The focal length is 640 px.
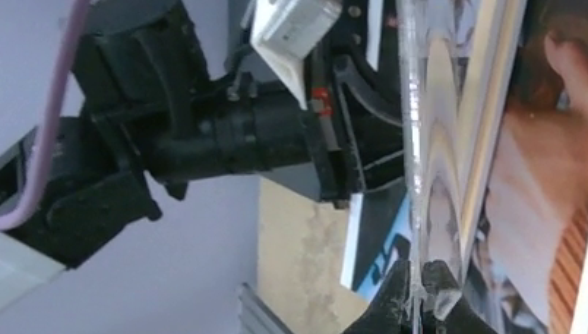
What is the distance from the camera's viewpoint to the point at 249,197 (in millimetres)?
906

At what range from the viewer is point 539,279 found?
372mm

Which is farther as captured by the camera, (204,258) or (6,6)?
(204,258)

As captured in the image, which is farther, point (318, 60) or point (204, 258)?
point (204, 258)

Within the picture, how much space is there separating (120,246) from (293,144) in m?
0.529

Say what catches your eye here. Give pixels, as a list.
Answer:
- clear sheet [427, 65]

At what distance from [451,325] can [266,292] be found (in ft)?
2.557

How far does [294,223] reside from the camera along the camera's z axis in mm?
753

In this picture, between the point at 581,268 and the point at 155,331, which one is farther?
the point at 155,331

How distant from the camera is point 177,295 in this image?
0.908 metres

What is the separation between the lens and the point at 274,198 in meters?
0.812

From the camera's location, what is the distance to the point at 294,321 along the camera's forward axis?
0.774 metres

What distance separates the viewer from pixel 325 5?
0.340 metres

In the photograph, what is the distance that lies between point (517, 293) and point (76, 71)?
29.0cm

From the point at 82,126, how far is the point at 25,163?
4.8 centimetres

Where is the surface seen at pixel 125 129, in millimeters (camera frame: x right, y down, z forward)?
(-95, -21, 400)

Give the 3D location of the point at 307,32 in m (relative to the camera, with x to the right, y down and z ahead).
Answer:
(0.009, -0.071, 0.348)

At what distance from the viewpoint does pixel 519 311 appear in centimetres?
38.8
